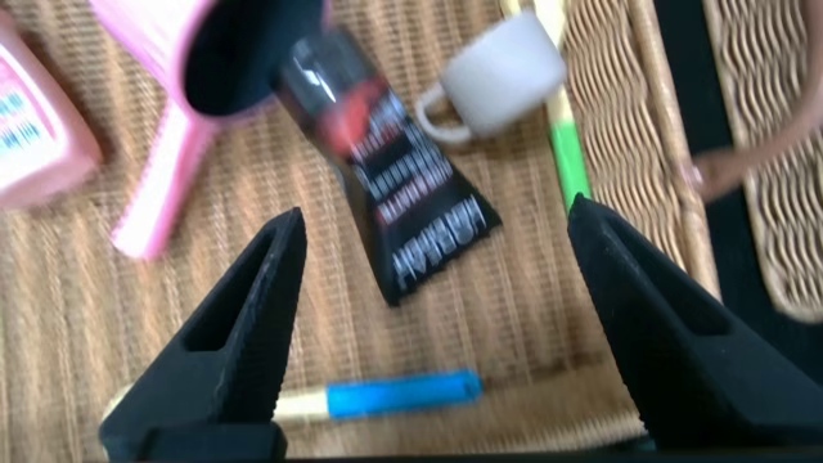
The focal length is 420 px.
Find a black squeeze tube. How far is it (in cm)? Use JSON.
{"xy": [425, 214], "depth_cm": 19.6}
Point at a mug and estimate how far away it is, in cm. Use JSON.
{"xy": [504, 75], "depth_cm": 19.3}
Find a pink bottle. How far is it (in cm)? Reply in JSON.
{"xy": [49, 148], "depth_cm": 18.7}
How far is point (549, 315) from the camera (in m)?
0.236
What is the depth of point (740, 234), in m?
0.256
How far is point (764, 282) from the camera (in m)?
0.253
